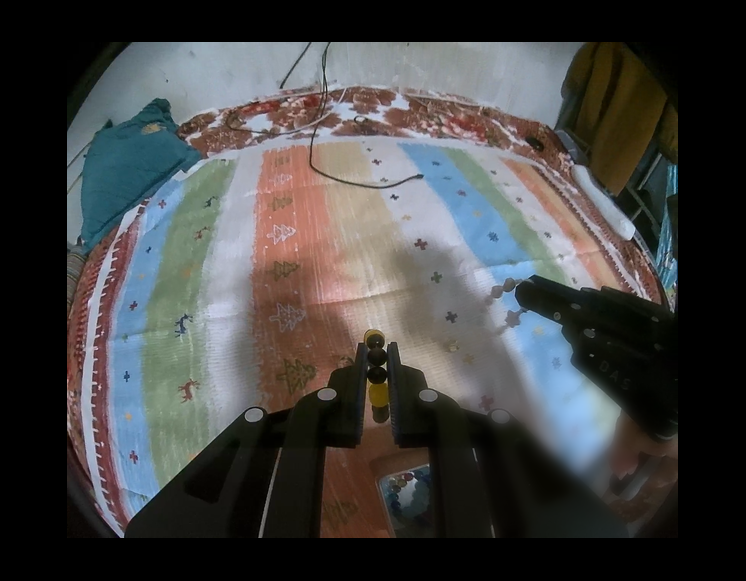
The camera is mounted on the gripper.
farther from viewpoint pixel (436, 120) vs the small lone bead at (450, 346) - pixel (436, 120)
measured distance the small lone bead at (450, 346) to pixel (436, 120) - 28.3 in
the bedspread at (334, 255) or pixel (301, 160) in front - the bedspread at (334, 255)
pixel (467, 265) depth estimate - 12.3 in
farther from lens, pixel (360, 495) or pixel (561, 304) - pixel (360, 495)
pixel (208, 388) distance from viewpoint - 7.4 in
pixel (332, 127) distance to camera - 19.5 in
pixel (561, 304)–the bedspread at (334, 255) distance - 10.1 in
